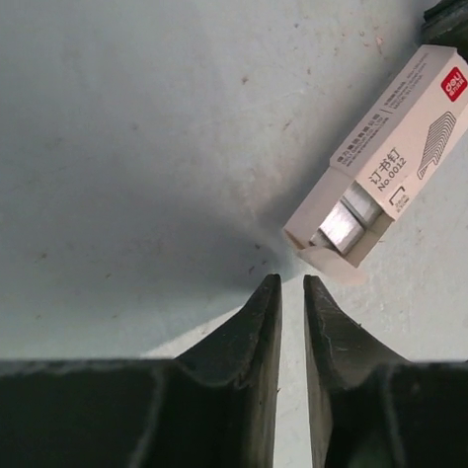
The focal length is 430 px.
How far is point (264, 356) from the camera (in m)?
0.082
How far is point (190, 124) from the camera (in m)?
0.118
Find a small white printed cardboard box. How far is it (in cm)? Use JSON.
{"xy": [393, 151], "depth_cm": 13.7}
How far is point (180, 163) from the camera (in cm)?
12.0
